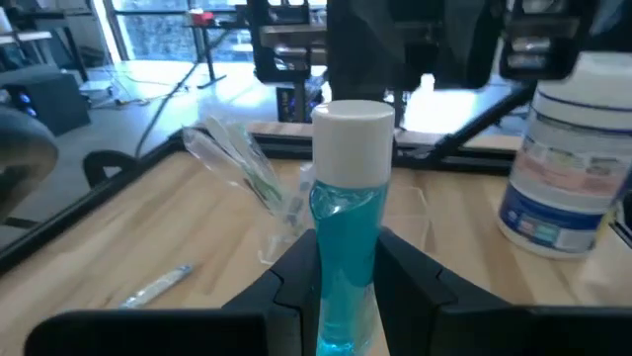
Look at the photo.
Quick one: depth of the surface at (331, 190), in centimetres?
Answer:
The distance from the camera to the surface at (331, 190) is 9 centimetres.
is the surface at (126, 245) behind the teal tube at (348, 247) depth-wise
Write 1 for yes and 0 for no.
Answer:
1
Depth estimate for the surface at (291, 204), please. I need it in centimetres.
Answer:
In this image, the depth of the surface at (291, 204) is roughly 33 centimetres.
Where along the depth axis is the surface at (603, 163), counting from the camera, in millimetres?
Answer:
Looking through the camera, the surface at (603, 163) is about 303 millimetres away.
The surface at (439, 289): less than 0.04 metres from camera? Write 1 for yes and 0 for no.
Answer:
0
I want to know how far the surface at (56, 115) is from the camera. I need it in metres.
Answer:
The distance between the lens and the surface at (56, 115) is 2.92 metres.
